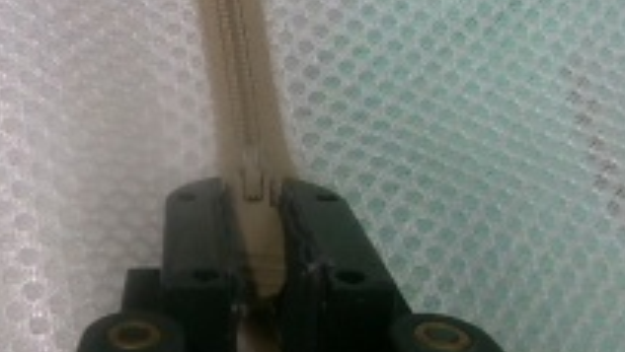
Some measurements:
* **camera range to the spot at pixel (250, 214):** 10 cm
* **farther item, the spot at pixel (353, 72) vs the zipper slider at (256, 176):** The spot at pixel (353, 72)
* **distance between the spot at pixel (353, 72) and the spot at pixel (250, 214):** 5 cm
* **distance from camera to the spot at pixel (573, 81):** 14 cm
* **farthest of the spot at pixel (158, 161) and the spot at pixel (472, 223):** The spot at pixel (472, 223)
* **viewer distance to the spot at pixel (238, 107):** 11 cm
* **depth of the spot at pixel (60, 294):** 11 cm
